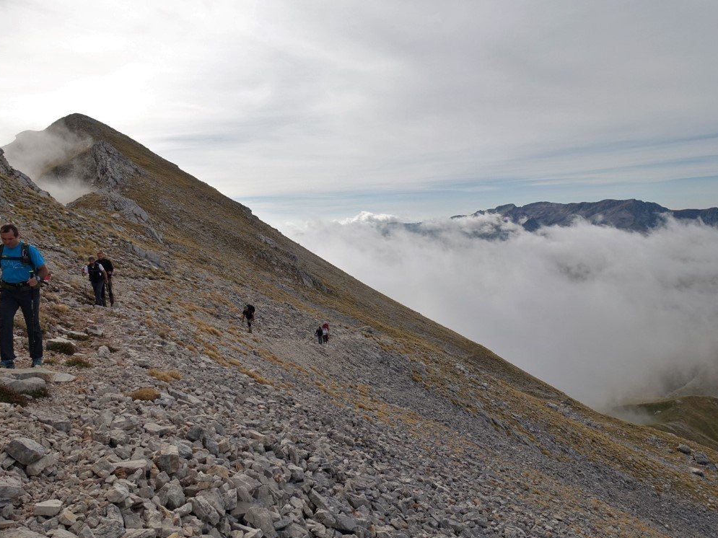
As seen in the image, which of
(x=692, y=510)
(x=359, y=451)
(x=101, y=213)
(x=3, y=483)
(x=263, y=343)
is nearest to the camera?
(x=3, y=483)

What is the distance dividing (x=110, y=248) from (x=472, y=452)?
3267 cm

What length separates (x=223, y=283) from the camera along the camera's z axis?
154 ft

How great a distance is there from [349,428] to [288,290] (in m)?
51.8

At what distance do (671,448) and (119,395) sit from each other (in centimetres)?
8523

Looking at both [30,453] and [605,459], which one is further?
[605,459]

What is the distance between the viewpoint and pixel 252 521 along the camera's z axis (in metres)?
8.70

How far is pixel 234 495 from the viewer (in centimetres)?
885

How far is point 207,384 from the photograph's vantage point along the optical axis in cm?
1532

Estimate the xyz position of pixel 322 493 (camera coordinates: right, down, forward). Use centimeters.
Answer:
(-101, 609, 1150)

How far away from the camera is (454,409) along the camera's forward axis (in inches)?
1597

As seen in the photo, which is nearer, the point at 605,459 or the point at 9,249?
the point at 9,249

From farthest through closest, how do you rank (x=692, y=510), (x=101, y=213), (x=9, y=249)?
1. (x=101, y=213)
2. (x=692, y=510)
3. (x=9, y=249)

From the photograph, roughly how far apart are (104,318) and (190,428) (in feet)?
35.7

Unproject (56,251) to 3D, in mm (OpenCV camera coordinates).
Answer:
(-20687, -1188, 28400)

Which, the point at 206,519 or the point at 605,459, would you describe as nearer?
the point at 206,519

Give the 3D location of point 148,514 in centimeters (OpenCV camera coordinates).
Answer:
(-372, 434, 737)

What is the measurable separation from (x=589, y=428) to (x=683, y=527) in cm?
2469

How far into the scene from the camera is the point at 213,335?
24720 mm

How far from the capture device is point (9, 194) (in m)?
33.6

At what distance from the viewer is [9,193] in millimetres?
33686

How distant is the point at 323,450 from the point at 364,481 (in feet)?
5.47

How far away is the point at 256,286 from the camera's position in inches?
2209
